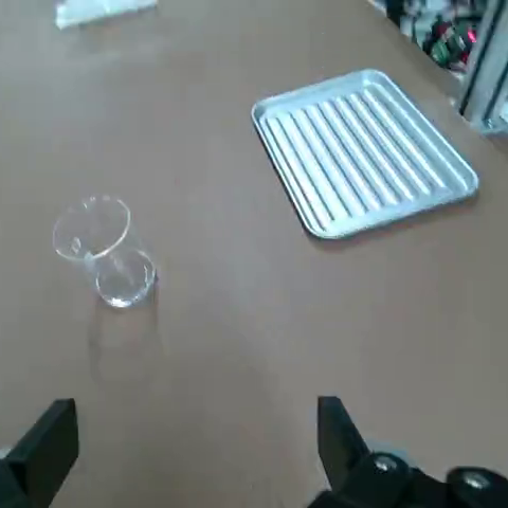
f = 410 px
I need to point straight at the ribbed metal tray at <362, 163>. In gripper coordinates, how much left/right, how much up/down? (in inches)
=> right 7.0 inches, up 5.0 inches
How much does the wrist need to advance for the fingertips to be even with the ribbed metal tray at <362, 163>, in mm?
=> approx. 364 millimetres
